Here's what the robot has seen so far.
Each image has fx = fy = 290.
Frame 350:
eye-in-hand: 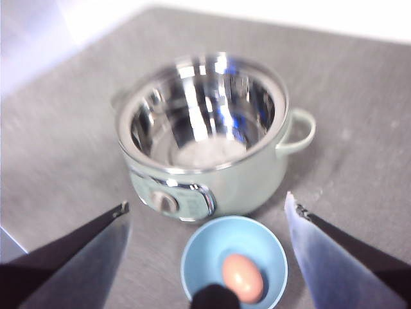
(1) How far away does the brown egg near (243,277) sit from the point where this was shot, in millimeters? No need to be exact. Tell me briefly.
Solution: 334 millimetres.
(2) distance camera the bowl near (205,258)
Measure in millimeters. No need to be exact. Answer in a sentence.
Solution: The bowl near (205,258) sits about 369 millimetres away.
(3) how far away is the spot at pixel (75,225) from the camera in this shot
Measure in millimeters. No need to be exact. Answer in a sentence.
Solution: The depth is 455 millimetres.
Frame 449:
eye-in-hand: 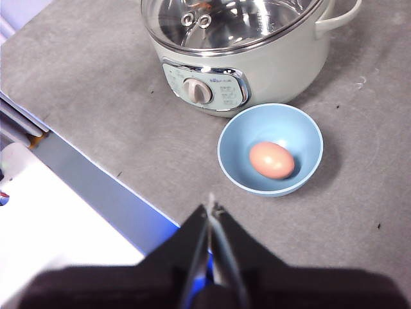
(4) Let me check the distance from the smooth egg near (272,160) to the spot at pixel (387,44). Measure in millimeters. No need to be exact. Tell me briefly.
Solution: Approximately 264 millimetres.
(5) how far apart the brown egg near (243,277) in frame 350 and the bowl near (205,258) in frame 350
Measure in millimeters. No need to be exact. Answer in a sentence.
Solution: I get 57 millimetres.
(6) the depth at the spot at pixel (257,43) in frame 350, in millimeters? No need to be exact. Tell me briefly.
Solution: Around 735 millimetres.
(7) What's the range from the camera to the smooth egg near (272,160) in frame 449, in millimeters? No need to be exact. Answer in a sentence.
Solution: Its depth is about 346 millimetres.
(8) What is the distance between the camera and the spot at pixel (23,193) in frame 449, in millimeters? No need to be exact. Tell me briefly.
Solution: 466 millimetres.
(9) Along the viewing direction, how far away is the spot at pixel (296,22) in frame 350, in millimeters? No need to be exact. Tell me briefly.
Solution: Somewhere near 761 millimetres.
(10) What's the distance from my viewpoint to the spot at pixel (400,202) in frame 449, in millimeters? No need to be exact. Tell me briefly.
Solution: About 322 millimetres.
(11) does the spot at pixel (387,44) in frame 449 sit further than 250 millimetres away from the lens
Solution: Yes.
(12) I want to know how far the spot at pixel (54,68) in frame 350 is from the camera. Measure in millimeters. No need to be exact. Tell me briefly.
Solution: Somewhere near 794 millimetres.
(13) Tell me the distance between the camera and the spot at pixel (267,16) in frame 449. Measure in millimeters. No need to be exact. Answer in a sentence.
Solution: That's 456 millimetres.
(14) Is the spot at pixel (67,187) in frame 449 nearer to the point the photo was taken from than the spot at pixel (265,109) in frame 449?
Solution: No.
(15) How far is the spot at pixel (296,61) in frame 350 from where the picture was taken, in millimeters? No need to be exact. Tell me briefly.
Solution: Roughly 662 millimetres from the viewpoint.
